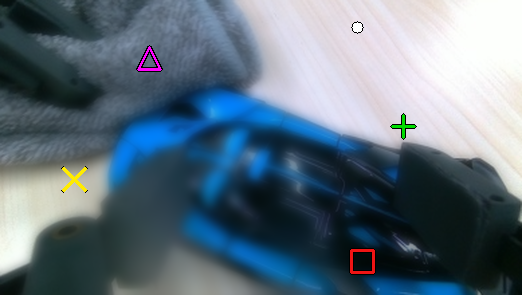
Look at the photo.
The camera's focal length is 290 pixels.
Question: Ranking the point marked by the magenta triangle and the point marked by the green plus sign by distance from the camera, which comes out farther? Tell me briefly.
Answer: The point marked by the green plus sign, by depth.

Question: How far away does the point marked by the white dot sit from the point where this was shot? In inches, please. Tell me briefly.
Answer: Its depth is about 7.4 inches.

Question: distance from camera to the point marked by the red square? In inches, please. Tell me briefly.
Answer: Close to 3.3 inches.

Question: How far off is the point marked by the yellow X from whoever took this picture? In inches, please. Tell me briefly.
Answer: About 5.2 inches.

